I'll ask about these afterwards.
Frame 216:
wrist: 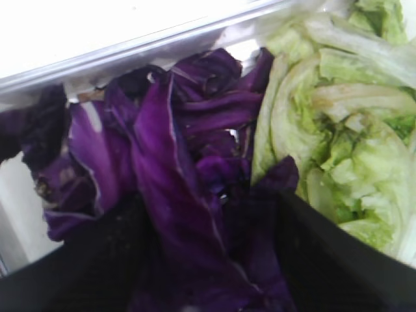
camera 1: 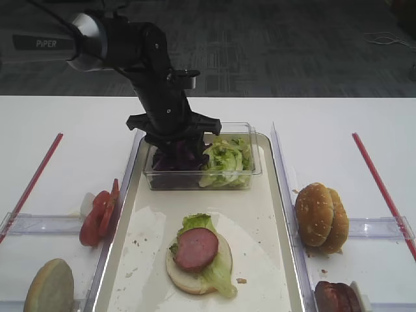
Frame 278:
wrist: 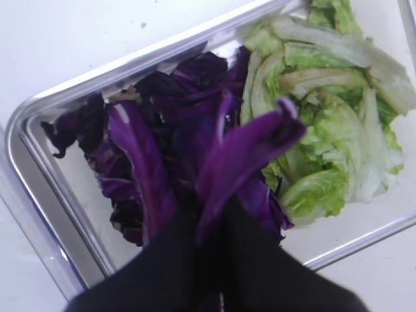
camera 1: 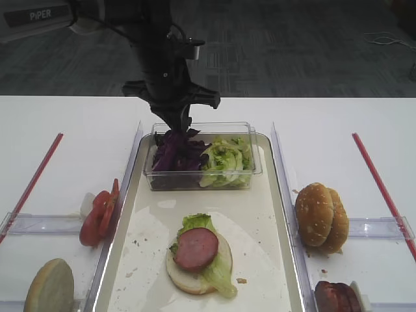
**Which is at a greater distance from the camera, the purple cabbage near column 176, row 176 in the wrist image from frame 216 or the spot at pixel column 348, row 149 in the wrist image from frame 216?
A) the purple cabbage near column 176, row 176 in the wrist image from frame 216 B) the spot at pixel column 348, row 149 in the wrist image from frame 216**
B

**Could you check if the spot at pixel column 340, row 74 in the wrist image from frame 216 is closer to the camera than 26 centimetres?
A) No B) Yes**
B

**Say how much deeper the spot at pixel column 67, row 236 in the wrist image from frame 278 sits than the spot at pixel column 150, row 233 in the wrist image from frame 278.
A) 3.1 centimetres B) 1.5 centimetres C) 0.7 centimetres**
A

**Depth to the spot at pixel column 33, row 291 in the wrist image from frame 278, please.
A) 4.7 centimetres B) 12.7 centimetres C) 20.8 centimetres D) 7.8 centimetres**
C

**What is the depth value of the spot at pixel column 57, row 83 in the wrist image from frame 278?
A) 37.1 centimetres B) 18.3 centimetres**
B

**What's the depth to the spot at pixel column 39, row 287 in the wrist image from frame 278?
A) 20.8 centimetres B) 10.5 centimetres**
A

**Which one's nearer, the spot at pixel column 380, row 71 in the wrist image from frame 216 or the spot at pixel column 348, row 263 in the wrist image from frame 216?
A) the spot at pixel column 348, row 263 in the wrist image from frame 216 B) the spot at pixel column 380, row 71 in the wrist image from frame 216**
A

